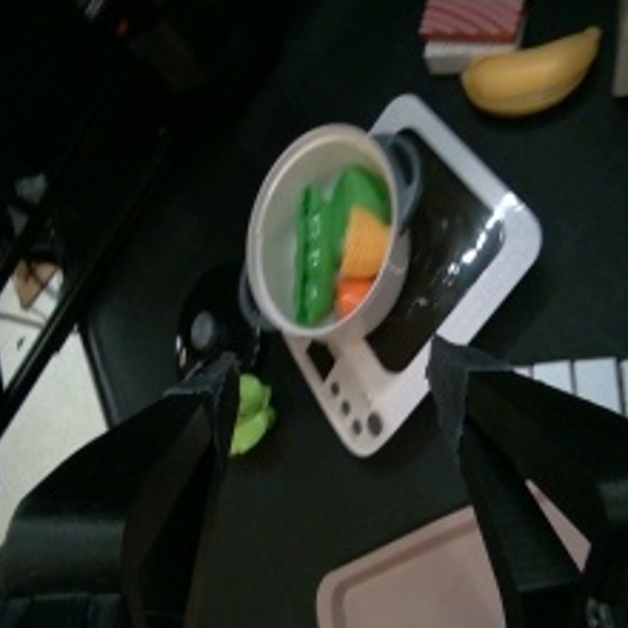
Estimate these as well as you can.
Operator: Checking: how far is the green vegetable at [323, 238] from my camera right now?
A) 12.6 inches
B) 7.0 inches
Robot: A) 12.6 inches
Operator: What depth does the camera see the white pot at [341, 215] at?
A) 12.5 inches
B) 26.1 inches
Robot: A) 12.5 inches
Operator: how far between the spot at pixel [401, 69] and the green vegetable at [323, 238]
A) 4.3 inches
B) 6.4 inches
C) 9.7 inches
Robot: B) 6.4 inches
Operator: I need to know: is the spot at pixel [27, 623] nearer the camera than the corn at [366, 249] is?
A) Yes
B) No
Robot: A) Yes
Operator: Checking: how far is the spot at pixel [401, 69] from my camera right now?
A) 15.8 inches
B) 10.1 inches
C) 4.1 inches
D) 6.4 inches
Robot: A) 15.8 inches
